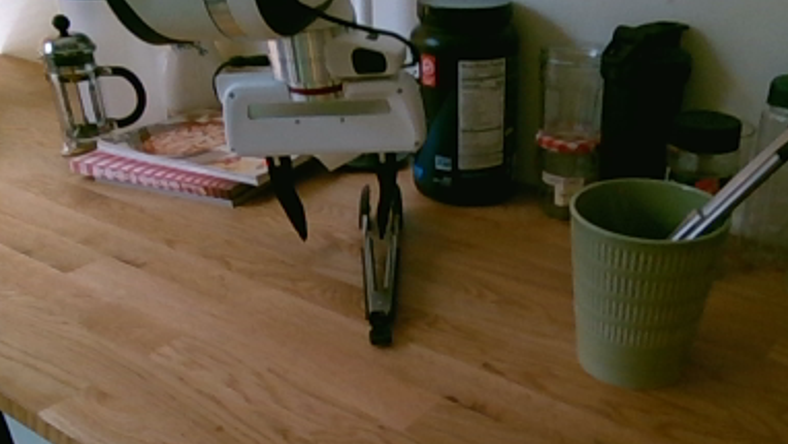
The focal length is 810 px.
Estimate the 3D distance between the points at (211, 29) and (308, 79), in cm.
10.7
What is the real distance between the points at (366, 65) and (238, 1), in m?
0.146
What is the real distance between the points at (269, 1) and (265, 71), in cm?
16.5
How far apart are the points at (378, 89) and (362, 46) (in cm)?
4.3
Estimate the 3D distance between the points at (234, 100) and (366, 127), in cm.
13.0
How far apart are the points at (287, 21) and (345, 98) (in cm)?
13.9
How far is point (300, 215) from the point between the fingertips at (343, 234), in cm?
5.0
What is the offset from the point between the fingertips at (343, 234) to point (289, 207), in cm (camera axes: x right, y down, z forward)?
-5.3, -2.5, -2.4
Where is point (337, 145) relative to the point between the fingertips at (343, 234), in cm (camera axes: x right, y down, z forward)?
0.5, -7.9, -7.2
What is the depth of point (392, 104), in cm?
77.4
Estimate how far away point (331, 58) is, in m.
0.735
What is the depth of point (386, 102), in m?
0.776
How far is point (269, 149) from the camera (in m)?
0.809
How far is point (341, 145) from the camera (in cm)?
80.0
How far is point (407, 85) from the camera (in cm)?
75.8
